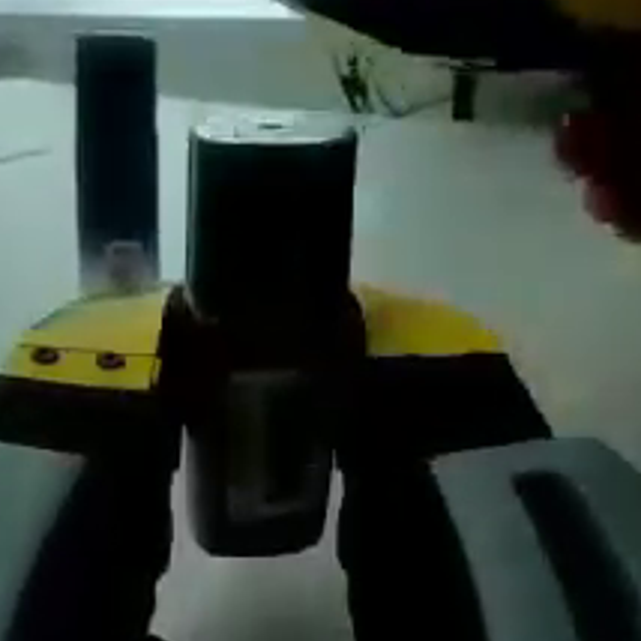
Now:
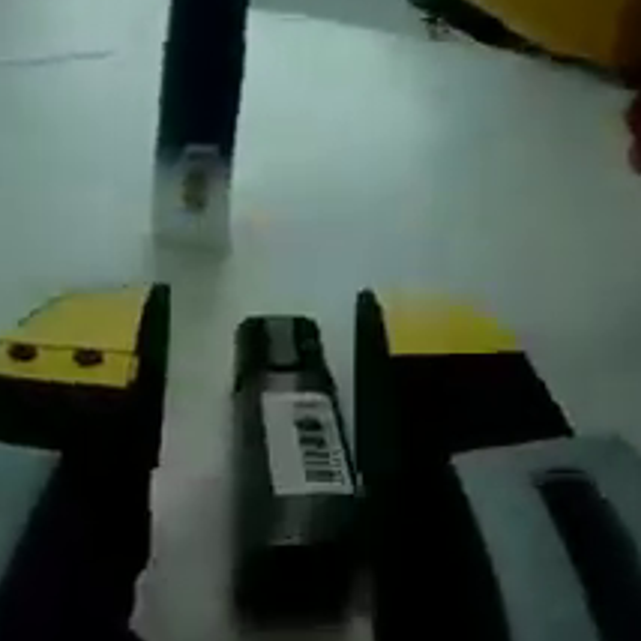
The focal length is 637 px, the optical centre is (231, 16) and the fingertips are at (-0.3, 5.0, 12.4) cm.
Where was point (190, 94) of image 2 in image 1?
[105, 183]
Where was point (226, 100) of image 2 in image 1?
[142, 186]
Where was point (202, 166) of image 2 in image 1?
[126, 261]
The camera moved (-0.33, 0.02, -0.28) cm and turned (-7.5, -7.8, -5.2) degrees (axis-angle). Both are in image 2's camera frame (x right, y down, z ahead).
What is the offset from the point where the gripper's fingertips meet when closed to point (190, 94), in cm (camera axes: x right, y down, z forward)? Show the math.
Match in image 1: (105, 183)
Lens distortion: small
Without the rotation = (105, 183) rotated by (7.5, 7.8, 5.2) degrees = (185, 87)
Disparity in y = 87 - 94 = -7 px, too small to triangulate
Depth by eye ~ 23.3 cm
Right of the camera = (x - centre x) * depth / focal length = (190 - 231) * 23.3 / 637 = -1.5 cm
Down from the camera = (y - centre y) * depth / focal length = (94 - 16) * 23.3 / 637 = 2.9 cm
Offset = (right, down, depth) - fingertips = (-1.5, 2.9, 23.3) - (-0.3, 5.0, 12.4) = (-1.2, -2.1, 10.9) cm
Would the fingertips close on that exact spot? no
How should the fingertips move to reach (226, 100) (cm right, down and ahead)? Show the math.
Match in image 1: (142, 186)
Lens distortion: small
Without the rotation = (142, 186) rotated by (7.5, 7.8, 5.2) degrees = (220, 93)
Disparity in y = 93 - 100 = -7 px, too small to triangulate
Depth by eye ~ 23.6 cm
Right of the camera = (x - centre x) * depth / focal length = (226 - 231) * 23.6 / 637 = -0.2 cm
Down from the camera = (y - centre y) * depth / focal length = (100 - 16) * 23.6 / 637 = 3.1 cm
Offset = (right, down, depth) - fingertips = (-0.2, 3.1, 23.6) - (-0.3, 5.0, 12.4) = (0.1, -1.9, 11.2) cm
Would the fingertips close on that exact spot? no
